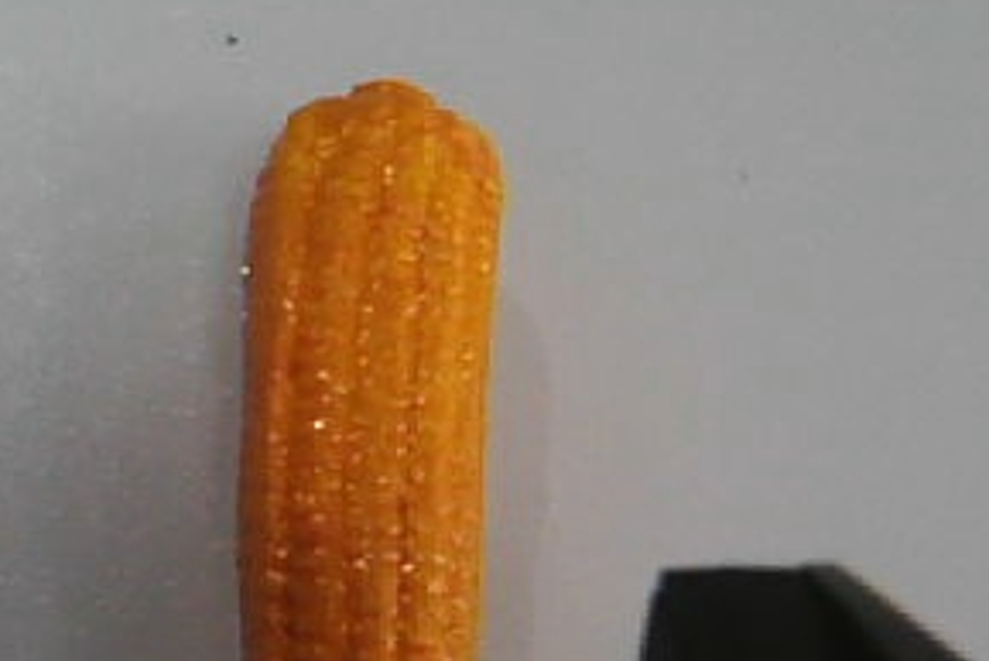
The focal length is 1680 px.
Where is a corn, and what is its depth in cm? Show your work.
Pixel: (378, 200)
Edge pixels: (244, 477), (479, 490)
Size in the image = √((479 − 244)² + (490 − 477)²) = 235 px
Physical size ≈ 3.9 cm
Depth = focal length × physical size / size in the image = 1680 × 3.9 / 235 = 27.9 cm
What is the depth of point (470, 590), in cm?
27.5
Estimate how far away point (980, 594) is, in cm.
30.3
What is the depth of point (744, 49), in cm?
35.3
